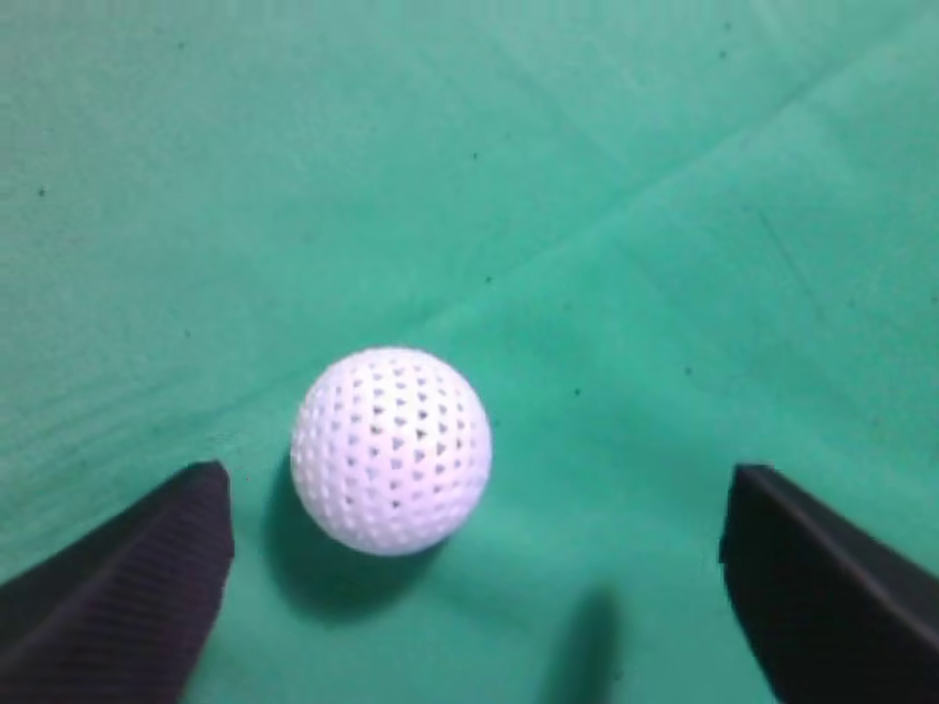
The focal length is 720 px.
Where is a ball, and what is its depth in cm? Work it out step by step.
Location: (392, 451)
Opposite edges: (291, 451), (492, 451)
Apparent size = 492 - 291 = 201 px
Physical size ~ 3.8 cm
Depth = focal length * physical size / apparent size = 720 * 3.8 / 201 = 13.6 cm
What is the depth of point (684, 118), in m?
0.17
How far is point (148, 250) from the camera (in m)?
0.17
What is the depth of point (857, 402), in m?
0.18
